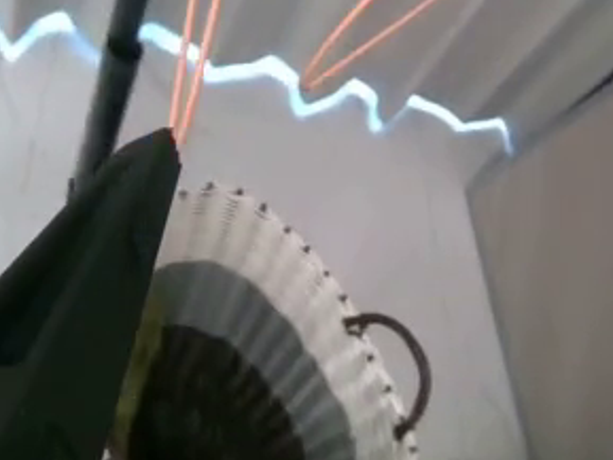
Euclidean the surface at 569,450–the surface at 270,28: 101 cm
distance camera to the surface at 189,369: 110 cm
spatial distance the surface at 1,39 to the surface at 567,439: 131 cm
